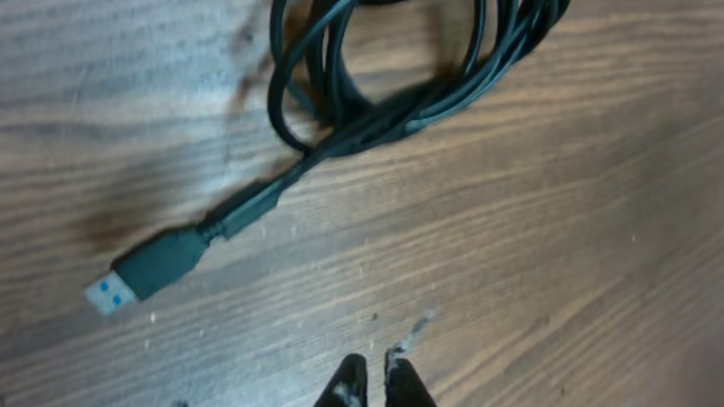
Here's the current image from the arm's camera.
the surface at (304,83) camera range (mm): 200
the surface at (477,314) camera range (mm): 249
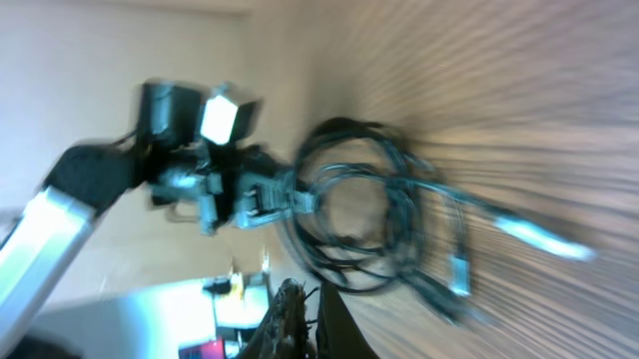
the surface at (308,42) camera range (mm): 439
the surface at (281,126) camera range (mm): 633
